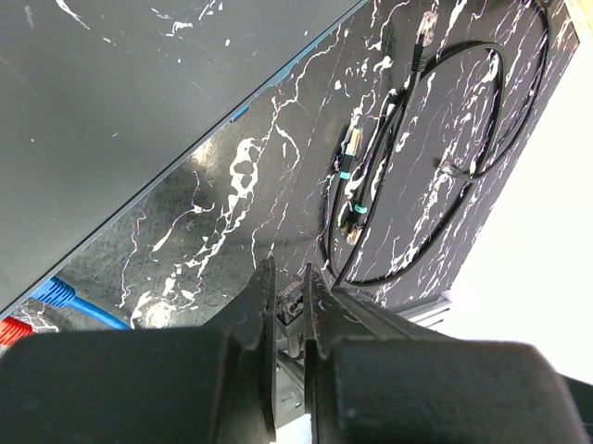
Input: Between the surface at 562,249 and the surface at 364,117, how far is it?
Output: 20.8 in
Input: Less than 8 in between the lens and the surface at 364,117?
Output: no
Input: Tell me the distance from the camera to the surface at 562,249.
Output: 24.5 in
